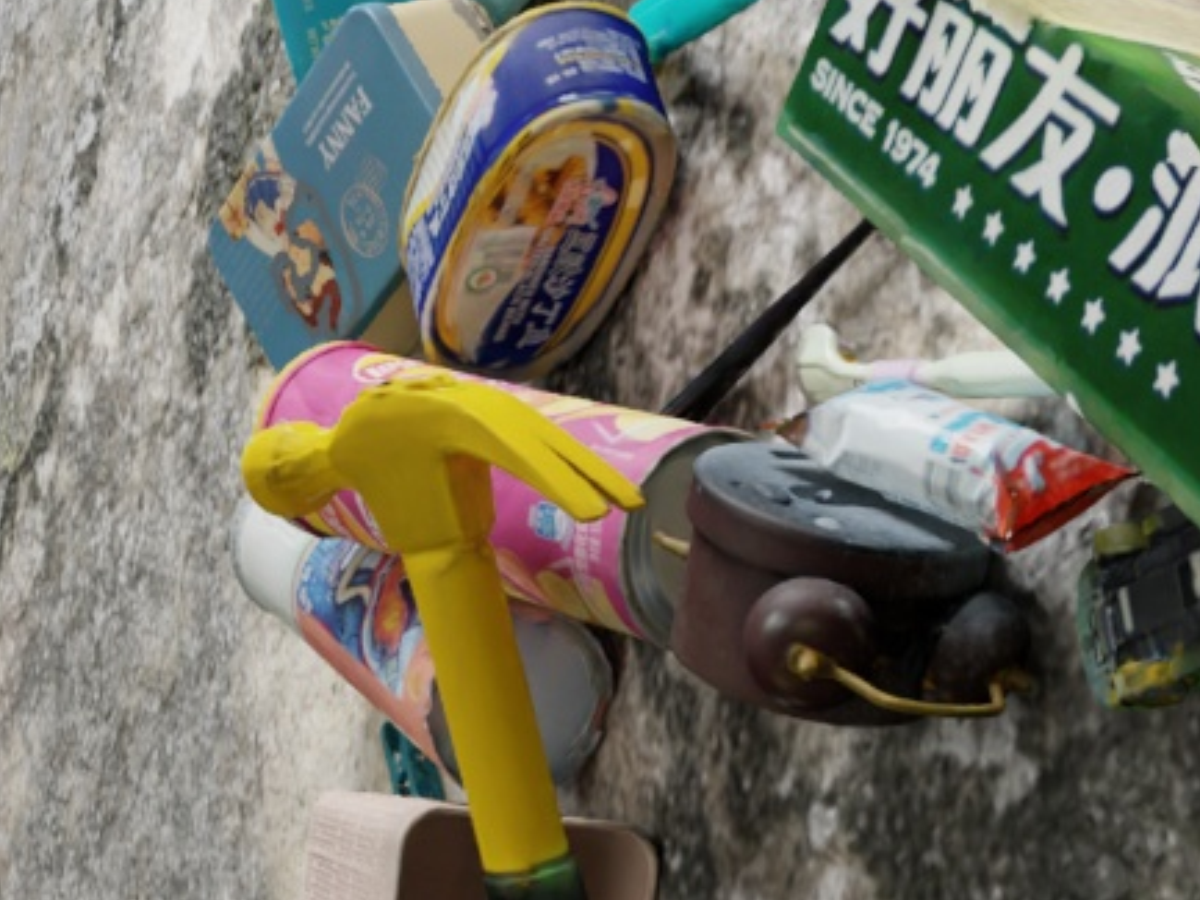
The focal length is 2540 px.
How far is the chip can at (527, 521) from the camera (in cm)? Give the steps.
Edge pixels: (259, 407), (738, 432)
Physical span across the line of sight ≈ 15.7 cm
Span in the image = √((738 - 259)² + (432 - 407)²) = 480 px
Distance from the camera = focal length × physical span / span in the image = 2540 × 15.7 / 480 = 83.1 cm
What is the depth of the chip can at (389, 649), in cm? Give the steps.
Edge pixels: (231, 553), (614, 693)
Physical span across the line of sight ≈ 15.0 cm
Span in the image = √((614 - 231)² + (693 - 553)²) = 408 px
Distance from the camera = focal length × physical span / span in the image = 2540 × 15.0 / 408 = 93.4 cm
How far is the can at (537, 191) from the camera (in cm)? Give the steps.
Edge pixels: (624, 11), (458, 367)
Physical span across the line of sight ≈ 13.6 cm
Span in the image = √((624 - 458)² + (367 - 11)²) = 393 px
Distance from the camera = focal length × physical span / span in the image = 2540 × 13.6 / 393 = 87.9 cm
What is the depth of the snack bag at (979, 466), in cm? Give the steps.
Edge pixels: (813, 405), (1080, 513)
Physical span across the line of sight ≈ 7.4 cm
Span in the image = √((1080 - 813)² + (513 - 405)²) = 288 px
Distance from the camera = focal length × physical span / span in the image = 2540 × 7.4 / 288 = 65.3 cm
